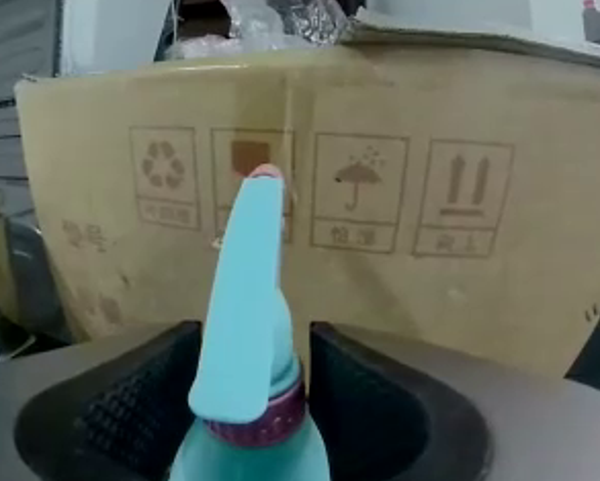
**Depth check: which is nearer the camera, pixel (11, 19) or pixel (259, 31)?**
pixel (259, 31)

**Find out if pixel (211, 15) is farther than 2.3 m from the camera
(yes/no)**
no

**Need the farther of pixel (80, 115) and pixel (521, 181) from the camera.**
pixel (80, 115)

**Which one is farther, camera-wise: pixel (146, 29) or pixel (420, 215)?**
pixel (146, 29)

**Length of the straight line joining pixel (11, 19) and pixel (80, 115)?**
0.623 m

